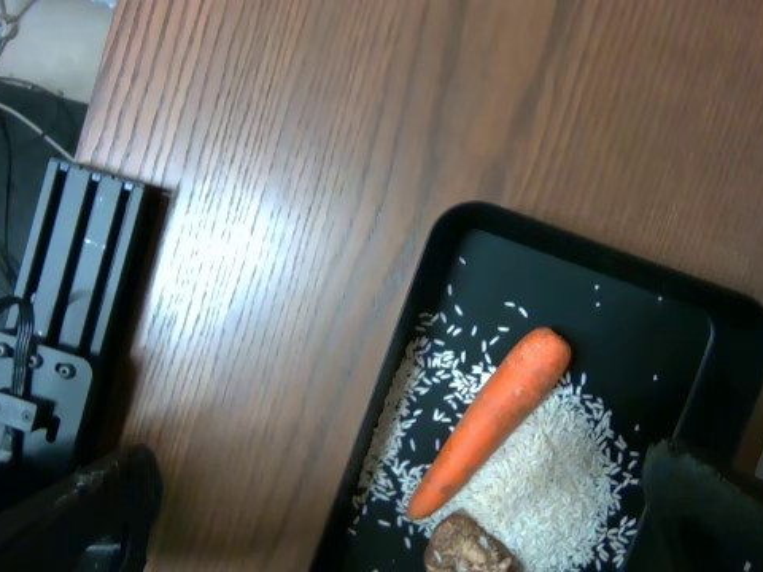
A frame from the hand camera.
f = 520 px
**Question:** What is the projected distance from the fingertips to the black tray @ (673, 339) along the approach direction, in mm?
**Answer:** 184 millimeters along the approach axis.

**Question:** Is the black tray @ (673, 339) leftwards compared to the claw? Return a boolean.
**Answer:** False

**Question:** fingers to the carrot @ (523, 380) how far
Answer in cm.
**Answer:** Approximately 19.4 centimeters.

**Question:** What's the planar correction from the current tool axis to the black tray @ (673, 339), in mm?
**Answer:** You'd move 158 millimeters right and 86 millimeters down.

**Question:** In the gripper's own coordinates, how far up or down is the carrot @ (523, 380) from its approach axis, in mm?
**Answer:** It's 95 millimeters down in the gripper's frame.

